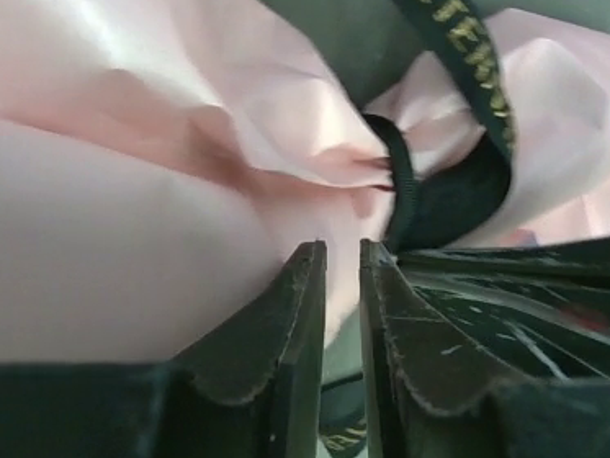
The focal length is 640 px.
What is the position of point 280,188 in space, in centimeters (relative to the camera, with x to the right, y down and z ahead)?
(-0.6, -1.0, 15.0)

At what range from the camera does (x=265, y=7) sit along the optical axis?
0.165m

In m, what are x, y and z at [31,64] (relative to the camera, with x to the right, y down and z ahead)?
(-0.048, -0.029, 0.113)

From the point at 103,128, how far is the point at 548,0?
225 mm

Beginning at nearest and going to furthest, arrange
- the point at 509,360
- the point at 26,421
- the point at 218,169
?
the point at 26,421 < the point at 218,169 < the point at 509,360

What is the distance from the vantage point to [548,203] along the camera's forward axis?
200 millimetres

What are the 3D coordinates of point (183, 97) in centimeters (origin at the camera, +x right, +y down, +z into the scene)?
(-2.3, -2.5, 12.2)

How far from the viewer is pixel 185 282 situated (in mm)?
129

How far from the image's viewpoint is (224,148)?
134 millimetres

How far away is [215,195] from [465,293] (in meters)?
0.077

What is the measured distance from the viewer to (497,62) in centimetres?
17.4

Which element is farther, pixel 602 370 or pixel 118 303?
pixel 602 370

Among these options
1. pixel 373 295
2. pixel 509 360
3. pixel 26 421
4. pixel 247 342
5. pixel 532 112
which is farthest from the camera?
pixel 532 112

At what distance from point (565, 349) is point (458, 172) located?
0.190 feet

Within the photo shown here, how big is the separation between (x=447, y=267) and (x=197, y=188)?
0.260 feet

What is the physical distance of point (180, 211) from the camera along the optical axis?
0.127 metres

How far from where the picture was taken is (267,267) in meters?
0.138

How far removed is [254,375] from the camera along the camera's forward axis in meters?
0.078

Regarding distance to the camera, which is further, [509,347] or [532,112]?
[532,112]

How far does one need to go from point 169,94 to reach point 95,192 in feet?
0.076

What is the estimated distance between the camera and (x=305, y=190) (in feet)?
0.512

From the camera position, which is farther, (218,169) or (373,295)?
(218,169)
